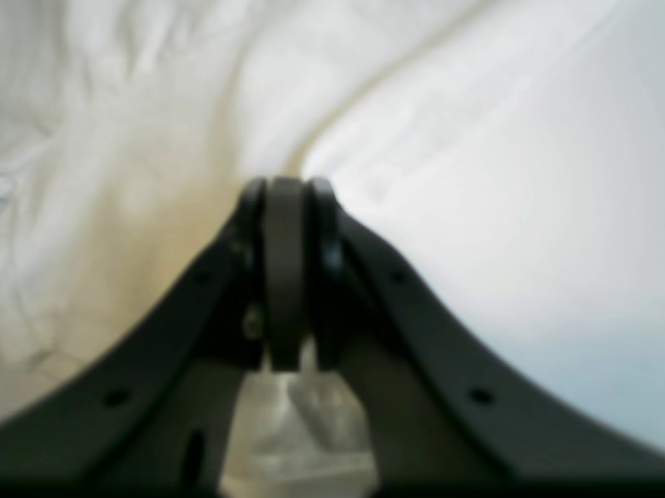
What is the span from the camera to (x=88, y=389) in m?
0.060

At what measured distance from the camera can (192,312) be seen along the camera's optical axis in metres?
0.075

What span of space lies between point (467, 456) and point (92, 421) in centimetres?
4.5

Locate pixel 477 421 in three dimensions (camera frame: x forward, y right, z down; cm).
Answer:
(5.7, 1.7, 2.1)

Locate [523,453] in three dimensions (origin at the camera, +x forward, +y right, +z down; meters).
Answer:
(0.053, 0.021, 0.023)

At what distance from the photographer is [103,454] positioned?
0.050 meters

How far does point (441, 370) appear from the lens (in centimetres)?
6.5

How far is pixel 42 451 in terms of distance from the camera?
0.049 meters

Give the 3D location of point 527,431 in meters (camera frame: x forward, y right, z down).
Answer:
(0.056, 0.023, 0.022)

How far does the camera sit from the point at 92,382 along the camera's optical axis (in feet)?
0.199

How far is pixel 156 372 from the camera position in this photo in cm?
6.3

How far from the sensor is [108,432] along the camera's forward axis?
0.173 ft

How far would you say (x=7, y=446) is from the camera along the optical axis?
1.96 inches
